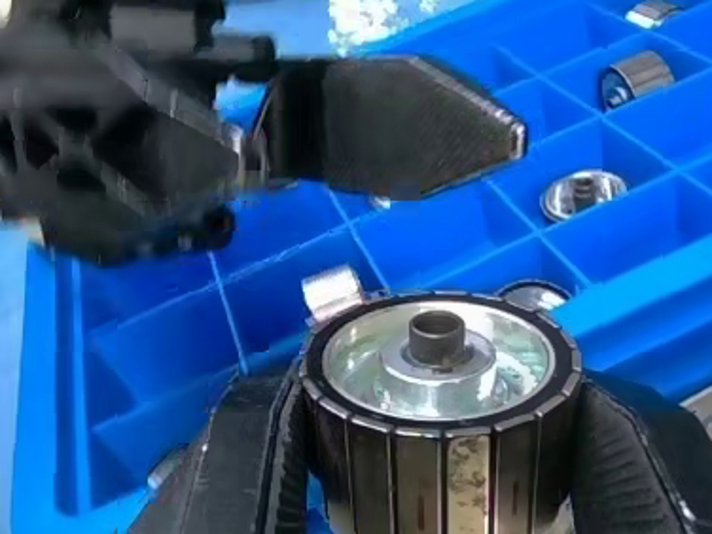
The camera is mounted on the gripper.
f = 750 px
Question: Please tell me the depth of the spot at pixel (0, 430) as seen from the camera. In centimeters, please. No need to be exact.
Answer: Roughly 29 cm from the viewpoint.

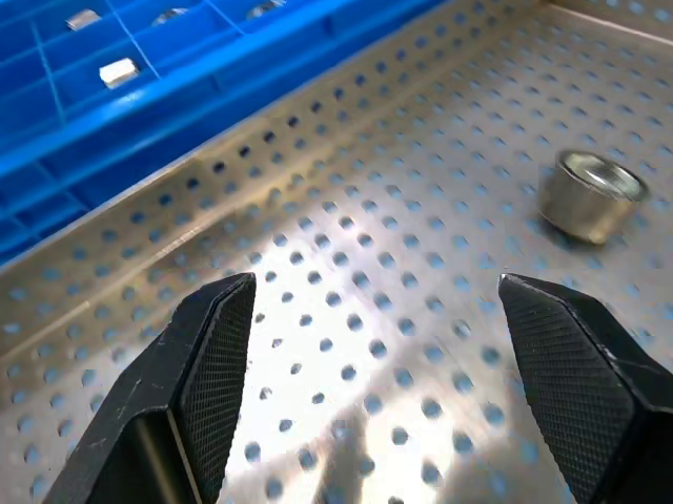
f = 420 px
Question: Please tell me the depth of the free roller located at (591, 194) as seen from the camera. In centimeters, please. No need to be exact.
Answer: Roughly 15 cm from the viewpoint.

